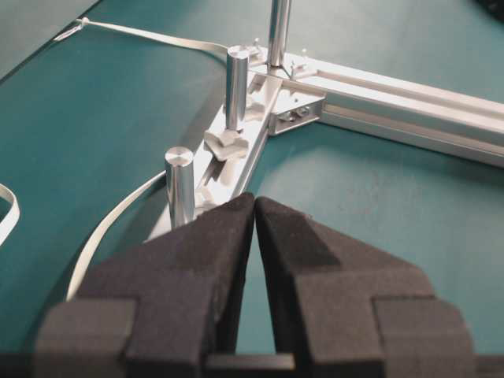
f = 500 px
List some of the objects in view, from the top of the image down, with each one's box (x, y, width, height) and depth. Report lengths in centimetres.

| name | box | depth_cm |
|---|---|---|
| silver metal cylinder | [268, 0, 23, 67] | 31.1 |
| silver metal cylinder | [226, 46, 24, 85] | 25.9 |
| aluminum profile frame | [284, 60, 220, 108] | 32.2 |
| silver metal cylinder | [165, 146, 30, 83] | 20.7 |
| white strap | [66, 171, 99, 130] | 26.7 |

